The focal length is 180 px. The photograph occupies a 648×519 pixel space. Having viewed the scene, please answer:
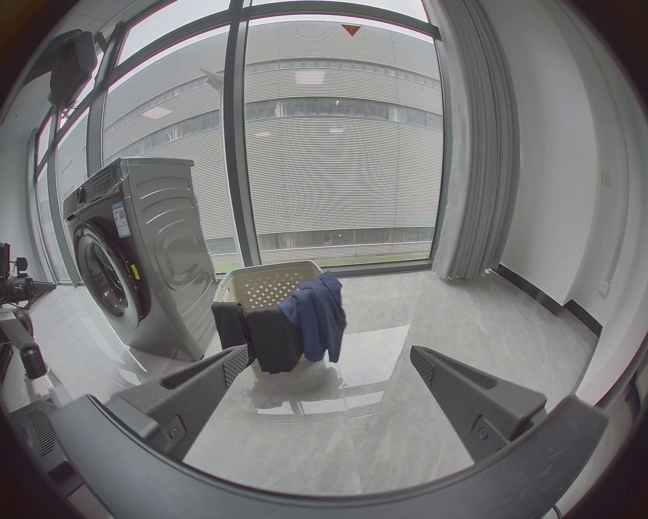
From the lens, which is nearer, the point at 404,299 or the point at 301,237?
the point at 404,299

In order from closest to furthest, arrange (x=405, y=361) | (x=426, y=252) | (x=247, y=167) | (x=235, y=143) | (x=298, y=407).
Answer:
(x=298, y=407), (x=405, y=361), (x=235, y=143), (x=247, y=167), (x=426, y=252)

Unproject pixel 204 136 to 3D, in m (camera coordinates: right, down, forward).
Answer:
(-0.762, -0.778, 0.834)

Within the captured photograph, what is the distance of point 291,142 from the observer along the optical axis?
96.8 cm

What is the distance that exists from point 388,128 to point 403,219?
2.169 ft

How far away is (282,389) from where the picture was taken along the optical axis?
1.809 feet

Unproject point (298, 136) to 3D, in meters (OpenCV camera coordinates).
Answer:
(-0.165, -0.768, 0.955)

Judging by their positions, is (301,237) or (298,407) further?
(301,237)

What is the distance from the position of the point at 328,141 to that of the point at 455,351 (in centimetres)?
135.0

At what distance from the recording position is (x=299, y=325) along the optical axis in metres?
0.51

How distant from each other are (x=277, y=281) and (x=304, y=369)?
1.261 feet

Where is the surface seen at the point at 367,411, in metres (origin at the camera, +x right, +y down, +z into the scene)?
(0.142, 0.509, 0.468)

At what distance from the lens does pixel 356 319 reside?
88.9 cm

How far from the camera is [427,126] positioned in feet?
3.19

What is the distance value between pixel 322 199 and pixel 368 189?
1.062ft

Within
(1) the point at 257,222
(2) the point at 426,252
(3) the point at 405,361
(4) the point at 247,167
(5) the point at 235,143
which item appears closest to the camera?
(3) the point at 405,361

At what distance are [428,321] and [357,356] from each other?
1.466 ft

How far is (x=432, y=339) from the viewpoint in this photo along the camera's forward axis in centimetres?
72.1

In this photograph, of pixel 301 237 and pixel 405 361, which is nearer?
pixel 405 361

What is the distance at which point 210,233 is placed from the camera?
1.11 metres

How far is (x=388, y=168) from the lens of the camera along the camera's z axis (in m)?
1.09

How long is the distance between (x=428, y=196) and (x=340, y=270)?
35.36 inches

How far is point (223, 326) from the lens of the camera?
45.9 cm
